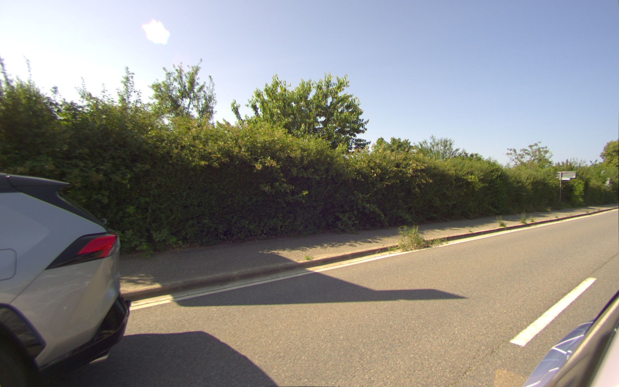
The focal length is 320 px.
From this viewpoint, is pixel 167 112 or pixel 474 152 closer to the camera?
pixel 167 112

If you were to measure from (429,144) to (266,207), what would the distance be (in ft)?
51.7

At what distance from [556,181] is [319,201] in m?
30.1

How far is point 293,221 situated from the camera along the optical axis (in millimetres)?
9827

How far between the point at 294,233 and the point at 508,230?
978cm

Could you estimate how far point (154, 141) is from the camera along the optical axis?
7.56 m

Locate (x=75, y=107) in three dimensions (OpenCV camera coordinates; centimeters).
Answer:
(-506, -174, 706)

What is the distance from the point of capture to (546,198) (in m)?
26.1

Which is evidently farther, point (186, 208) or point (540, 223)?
point (540, 223)

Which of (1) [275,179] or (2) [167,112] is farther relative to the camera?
(2) [167,112]

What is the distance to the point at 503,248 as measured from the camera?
8.77 meters

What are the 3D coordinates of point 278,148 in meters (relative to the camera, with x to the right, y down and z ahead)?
(-0.79, -1.15, 9.27)

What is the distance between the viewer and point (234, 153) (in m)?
8.45

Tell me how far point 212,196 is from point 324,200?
381cm

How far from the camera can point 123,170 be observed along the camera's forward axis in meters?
6.89

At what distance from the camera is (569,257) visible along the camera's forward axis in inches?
292

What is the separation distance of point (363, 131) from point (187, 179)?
10039 mm

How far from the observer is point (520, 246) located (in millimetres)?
9135

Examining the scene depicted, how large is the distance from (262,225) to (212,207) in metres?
1.59

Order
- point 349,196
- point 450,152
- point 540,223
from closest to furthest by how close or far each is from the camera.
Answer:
point 349,196, point 540,223, point 450,152

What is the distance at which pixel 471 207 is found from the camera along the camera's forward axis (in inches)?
676

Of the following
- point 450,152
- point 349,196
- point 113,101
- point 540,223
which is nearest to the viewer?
point 113,101

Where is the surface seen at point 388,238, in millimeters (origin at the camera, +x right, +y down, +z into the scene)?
(2529, 1440, 9778)
